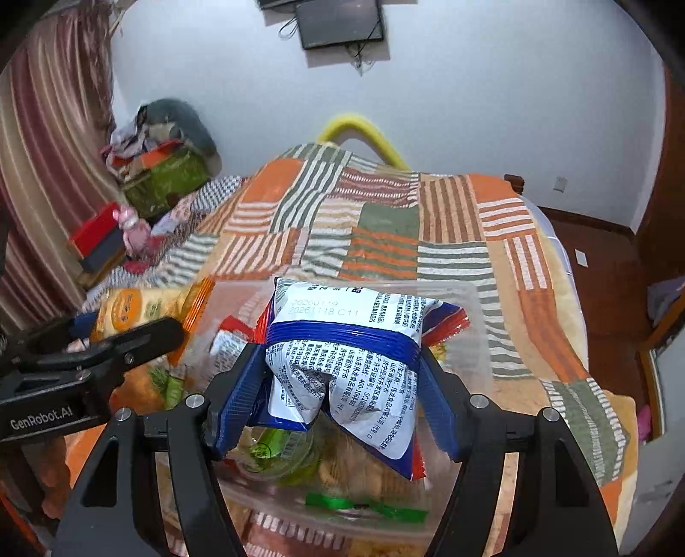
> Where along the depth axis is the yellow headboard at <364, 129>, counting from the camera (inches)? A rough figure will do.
Around 47 in.
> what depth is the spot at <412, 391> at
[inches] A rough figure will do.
It's 3 in away.
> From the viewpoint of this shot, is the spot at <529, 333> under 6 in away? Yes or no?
No.
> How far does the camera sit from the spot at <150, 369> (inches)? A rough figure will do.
Looks like 5 in.
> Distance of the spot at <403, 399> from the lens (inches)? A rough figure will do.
Estimated at 3 in.
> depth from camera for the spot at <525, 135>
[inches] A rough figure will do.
Depth: 38 in.
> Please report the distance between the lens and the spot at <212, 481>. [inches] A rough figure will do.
That's 2 in.
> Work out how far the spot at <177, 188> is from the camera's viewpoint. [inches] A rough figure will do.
I'd estimate 51 in.
